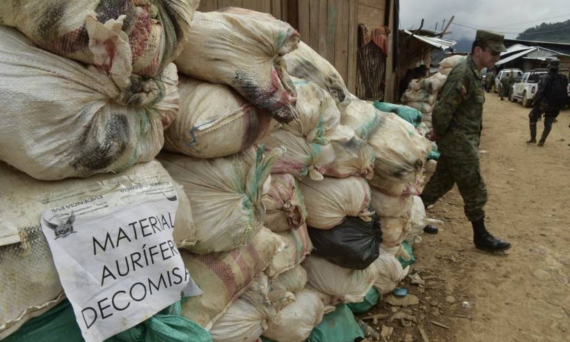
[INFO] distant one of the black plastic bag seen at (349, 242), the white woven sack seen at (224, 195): the black plastic bag
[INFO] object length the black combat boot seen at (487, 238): 35 cm
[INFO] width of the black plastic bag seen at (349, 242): 38 cm
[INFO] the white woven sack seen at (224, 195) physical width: 36 cm
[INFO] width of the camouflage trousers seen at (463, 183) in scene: 48 cm
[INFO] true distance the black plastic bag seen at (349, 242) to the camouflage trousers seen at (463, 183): 172 cm
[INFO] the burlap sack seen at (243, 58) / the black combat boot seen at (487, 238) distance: 298 cm
